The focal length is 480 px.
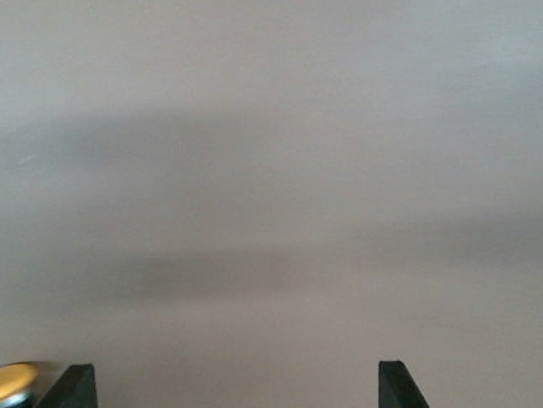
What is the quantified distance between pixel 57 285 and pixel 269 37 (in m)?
0.22

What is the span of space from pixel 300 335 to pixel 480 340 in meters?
0.12

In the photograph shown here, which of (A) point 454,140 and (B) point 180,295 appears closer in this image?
(A) point 454,140

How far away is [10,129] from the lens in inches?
11.83

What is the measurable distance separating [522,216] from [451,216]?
0.145ft

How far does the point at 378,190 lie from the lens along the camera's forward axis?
0.993ft

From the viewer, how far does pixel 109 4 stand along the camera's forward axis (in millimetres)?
285

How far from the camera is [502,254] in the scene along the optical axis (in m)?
0.31

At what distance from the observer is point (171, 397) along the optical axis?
13.48 inches

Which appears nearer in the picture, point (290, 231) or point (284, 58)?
point (284, 58)

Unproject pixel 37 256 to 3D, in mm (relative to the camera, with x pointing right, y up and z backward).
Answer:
(-157, -35, -321)

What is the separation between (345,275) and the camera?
0.32m

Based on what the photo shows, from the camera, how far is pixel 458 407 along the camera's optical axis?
13.11 inches

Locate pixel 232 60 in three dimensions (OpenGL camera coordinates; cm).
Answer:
(-2.4, 8.7, -28.9)

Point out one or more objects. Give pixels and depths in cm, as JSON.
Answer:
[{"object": "orange cap", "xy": [4, 385], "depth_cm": 32.4}]

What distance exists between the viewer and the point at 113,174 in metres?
0.31

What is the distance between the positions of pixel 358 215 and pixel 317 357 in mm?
104

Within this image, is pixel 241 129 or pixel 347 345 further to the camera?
pixel 347 345
